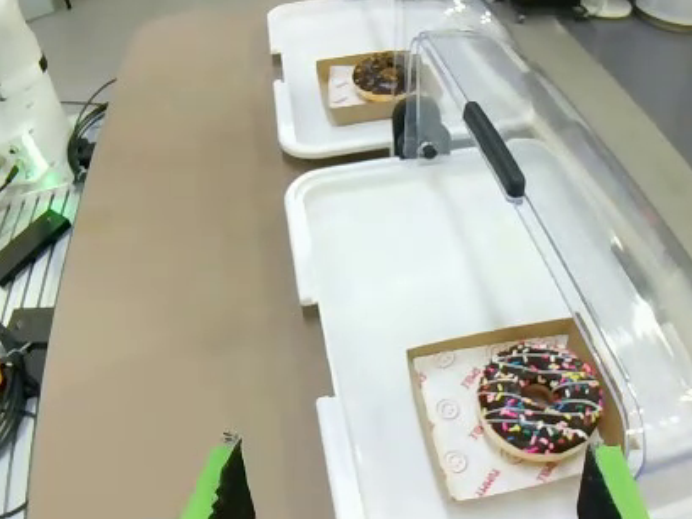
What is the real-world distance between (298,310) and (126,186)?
309 millimetres

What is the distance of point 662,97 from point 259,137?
2.280 metres

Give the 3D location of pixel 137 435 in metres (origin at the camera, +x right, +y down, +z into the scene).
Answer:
(-0.173, 0.143, 0.473)

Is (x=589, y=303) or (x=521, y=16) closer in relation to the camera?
(x=589, y=303)

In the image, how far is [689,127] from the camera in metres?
2.225

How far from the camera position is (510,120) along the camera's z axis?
417mm

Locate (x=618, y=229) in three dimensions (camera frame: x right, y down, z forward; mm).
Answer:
(162, -19, 341)

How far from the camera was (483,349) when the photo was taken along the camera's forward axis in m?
0.473

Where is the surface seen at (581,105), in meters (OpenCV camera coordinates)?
(0.960, -0.646, 2.355)

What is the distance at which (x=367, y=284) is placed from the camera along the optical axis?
55.1cm

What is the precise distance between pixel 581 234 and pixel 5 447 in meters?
0.664

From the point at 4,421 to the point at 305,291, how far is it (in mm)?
428

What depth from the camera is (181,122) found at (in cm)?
80.1

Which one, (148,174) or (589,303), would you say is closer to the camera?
(589,303)

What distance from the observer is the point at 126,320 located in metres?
0.563

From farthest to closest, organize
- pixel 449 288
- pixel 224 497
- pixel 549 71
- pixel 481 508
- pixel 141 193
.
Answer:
1. pixel 549 71
2. pixel 141 193
3. pixel 449 288
4. pixel 481 508
5. pixel 224 497

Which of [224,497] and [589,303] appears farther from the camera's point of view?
[589,303]

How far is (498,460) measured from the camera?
0.421 m

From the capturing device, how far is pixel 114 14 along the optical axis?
3354mm

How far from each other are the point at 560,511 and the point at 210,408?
28.5cm

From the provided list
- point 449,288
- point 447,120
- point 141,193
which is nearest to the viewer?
point 449,288

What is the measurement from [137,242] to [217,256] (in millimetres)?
100

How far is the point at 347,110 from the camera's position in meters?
0.723
